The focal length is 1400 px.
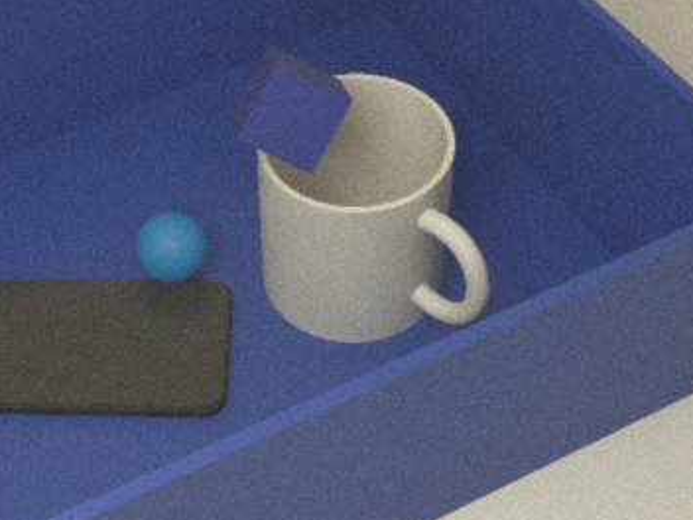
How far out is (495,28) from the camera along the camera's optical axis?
2.315 ft

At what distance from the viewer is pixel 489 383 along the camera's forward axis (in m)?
0.539

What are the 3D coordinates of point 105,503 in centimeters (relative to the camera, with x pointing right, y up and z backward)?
(-8.0, -8.2, -46.4)

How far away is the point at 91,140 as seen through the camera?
741 millimetres

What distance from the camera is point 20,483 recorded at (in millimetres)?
602

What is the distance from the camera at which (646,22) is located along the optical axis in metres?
0.809

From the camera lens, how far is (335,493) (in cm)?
53.7

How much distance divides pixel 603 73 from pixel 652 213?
0.066 meters

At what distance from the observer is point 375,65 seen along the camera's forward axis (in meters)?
0.781

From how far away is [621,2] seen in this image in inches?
32.29

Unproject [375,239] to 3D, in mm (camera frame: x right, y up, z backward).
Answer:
(12, 9, -603)
